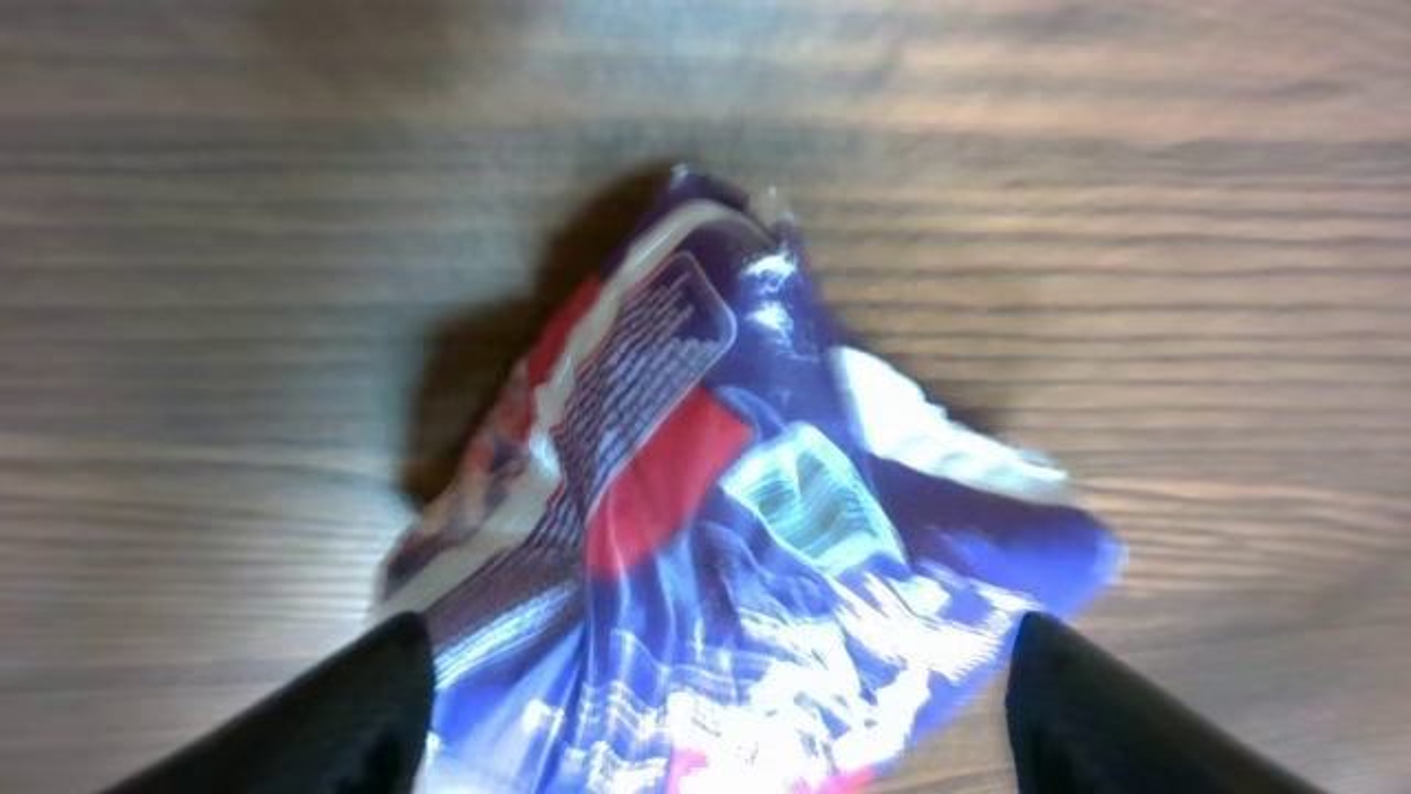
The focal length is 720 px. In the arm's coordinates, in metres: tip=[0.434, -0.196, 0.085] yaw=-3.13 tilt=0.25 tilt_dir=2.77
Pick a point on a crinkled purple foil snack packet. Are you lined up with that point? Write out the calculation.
Crinkled purple foil snack packet: at (728, 563)
Spot straight below the gripper: (667, 521)
Offset right in the picture ≈ 0.010 m
Offset up in the picture ≈ -0.009 m
Picture right, in the arm's axes = (cos(yaw), sin(yaw)) = (cos(-3.13), sin(-3.13)) = (-1.000, -0.012)
Picture up, in the arm's axes = (-sin(yaw), cos(yaw)) = (0.012, -1.000)
Move = offset right × picture right + offset up × picture up = 0.010 × (-1.000, -0.012) + (-0.009) × (0.012, -1.000) = (-0.010, 0.009) m
Target = tip + move = (0.434, -0.196) + (-0.010, 0.009) = (0.424, -0.187) m
Length of the move = √((-0.010)² + 0.009²) = 0.013 m
Lined up (within 0.02 m)? 0.013 < 0.02, so yes
